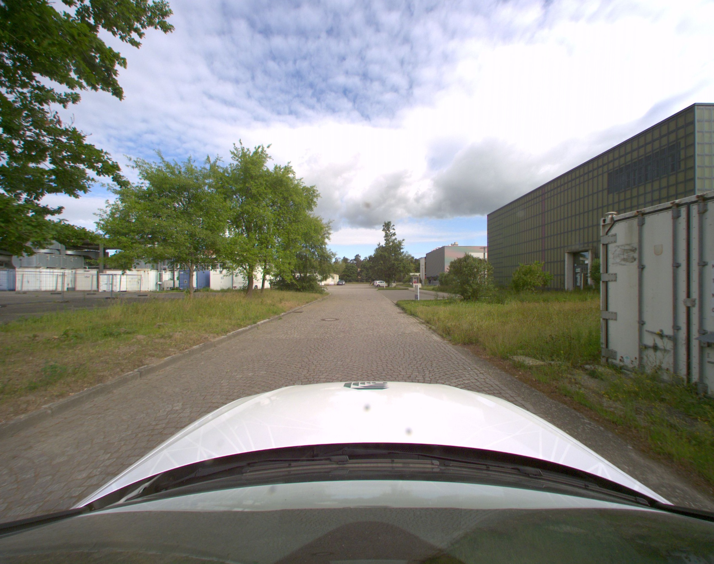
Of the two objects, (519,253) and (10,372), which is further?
(519,253)

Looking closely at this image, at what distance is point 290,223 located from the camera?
18.8 m

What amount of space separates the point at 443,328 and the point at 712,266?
526cm

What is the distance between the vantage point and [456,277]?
17387 millimetres

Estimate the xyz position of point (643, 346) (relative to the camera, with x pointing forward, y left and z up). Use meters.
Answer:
(3.93, -4.15, -0.96)

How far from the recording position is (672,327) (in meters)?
3.57

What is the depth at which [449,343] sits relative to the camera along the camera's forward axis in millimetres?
6560

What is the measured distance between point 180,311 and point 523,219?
31259mm

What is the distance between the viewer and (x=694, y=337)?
10.5 ft

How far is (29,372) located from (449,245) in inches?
2283

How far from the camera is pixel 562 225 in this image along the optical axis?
75.0 feet

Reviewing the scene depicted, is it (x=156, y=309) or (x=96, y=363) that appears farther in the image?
(x=156, y=309)

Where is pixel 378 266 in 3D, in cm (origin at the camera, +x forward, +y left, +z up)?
(5443, -336, 287)

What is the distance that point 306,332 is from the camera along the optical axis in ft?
27.3

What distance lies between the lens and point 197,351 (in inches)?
237

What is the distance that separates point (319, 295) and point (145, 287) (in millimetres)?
25850

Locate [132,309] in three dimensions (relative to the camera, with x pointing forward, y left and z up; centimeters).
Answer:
(968, 832, -105)

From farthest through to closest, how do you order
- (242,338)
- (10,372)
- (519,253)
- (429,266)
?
(429,266) → (519,253) → (242,338) → (10,372)

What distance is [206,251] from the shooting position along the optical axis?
15.0 m

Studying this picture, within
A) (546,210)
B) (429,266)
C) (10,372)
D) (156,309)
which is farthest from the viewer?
(429,266)

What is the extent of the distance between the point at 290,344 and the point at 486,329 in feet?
17.0

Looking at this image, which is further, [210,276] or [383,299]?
[210,276]

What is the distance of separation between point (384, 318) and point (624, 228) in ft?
26.3
